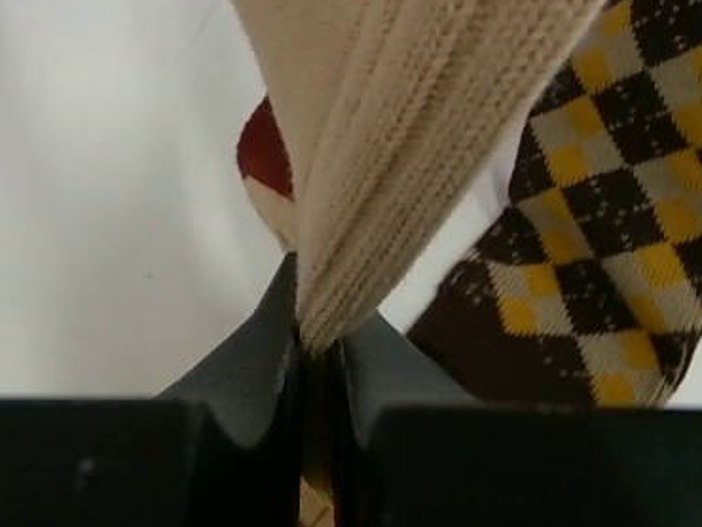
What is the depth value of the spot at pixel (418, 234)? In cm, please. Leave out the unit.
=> 8.3
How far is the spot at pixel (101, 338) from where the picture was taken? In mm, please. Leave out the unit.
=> 220
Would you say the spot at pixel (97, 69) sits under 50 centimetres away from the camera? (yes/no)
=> Yes
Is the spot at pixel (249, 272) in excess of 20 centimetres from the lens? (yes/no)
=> Yes
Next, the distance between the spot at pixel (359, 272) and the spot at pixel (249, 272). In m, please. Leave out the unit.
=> 0.151
